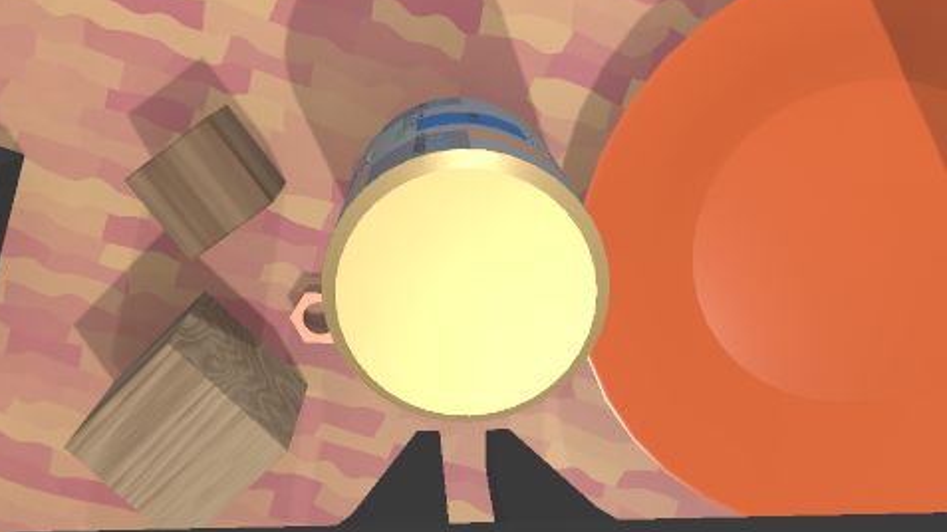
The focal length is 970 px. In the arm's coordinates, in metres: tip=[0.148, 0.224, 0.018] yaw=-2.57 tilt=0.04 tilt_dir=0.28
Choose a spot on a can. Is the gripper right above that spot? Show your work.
Can: pixel (463, 266)
Going straight down, the gripper lands at: (453, 306)
Offset right in the image ~ 0.002 m
Offset up in the image ~ 0.011 m
Image right, in the arm's axes = (cos(yaw), sin(yaw)) = (cos(-2.57), sin(-2.57)) = (-0.841, -0.541)
Image up, in the arm's axes = (-sin(yaw), cos(yaw)) = (0.541, -0.841)
Move = offset right * image right + offset up * image up = 0.002 * (-0.841, -0.541) + 0.011 * (0.541, -0.841) = (0.004, -0.010) m
Target = tip + move = (0.148, 0.224) + (0.004, -0.010) = (0.152, 0.214) m
Distance to move = sqrt(0.004**2 + (-0.010)**2) = 0.011 m
Lined up (within 0.02 m)? 0.011 < 0.02, so yes
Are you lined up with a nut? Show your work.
Nut: pixel (304, 322)
Going straight down, the gripper lands at: (453, 306)
Offset right in the image ~ -0.053 m
Offset up in the image ~ -0.041 m
Image right, in the arm's axes = (cos(yaw), sin(yaw)) = (cos(-2.57), sin(-2.57)) = (-0.841, -0.541)
Image up, in the arm's axes = (-sin(yaw), cos(yaw)) = (0.541, -0.841)
Move = offset right * image right + offset up * image up = -0.053 * (-0.841, -0.541) + (-0.041) * (0.541, -0.841) = (0.022, 0.063) m
Target = tip + move = (0.148, 0.224) + (0.022, 0.063) = (0.170, 0.287) m
Distance to move = sqrt(0.022**2 + 0.063**2) = 0.067 m
Lined up (within 0.02 m)? 0.067 >= 0.02, so no
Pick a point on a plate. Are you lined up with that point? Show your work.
Plate: pixel (789, 245)
Going straight down, the gripper lands at: (453, 306)
Offset right in the image ~ 0.122 m
Offset up in the image ~ -0.015 m (measured parallel to the ground, though from here the point appears above the landing spot)
Image right, in the arm's axes = (cos(yaw), sin(yaw)) = (cos(-2.57), sin(-2.57)) = (-0.841, -0.541)
Image up, in the arm's axes = (-sin(yaw), cos(yaw)) = (0.541, -0.841)
Move = offset right * image right + offset up * image up = 0.122 * (-0.841, -0.541) + (-0.015) * (0.541, -0.841) = (-0.111, -0.053) m
Target = tip + move = (0.148, 0.224) + (-0.111, -0.053) = (0.037, 0.171) m
Distance to move = sqrt((-0.111)**2 + (-0.053)**2) = 0.123 m
Lined up (within 0.02 m)? 0.123 >= 0.02, so no
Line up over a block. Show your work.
Block: pixel (207, 183)
Going straight down, the gripper lands at: (453, 306)
Offset right in the image ~ -0.079 m
Offset up in the image ~ 0.018 m
Image right, in the arm's axes = (cos(yaw), sin(yaw)) = (cos(-2.57), sin(-2.57)) = (-0.841, -0.541)
Image up, in the arm's axes = (-sin(yaw), cos(yaw)) = (0.541, -0.841)
Move = offset right * image right + offset up * image up = -0.079 * (-0.841, -0.541) + 0.018 * (0.541, -0.841) = (0.076, 0.028) m
Target = tip + move = (0.148, 0.224) + (0.076, 0.028) = (0.224, 0.252) m
Distance to move = sqrt(0.076**2 + 0.028**2) = 0.081 m
Already lined up (within 0.02 m)? 0.081 >= 0.02, so no
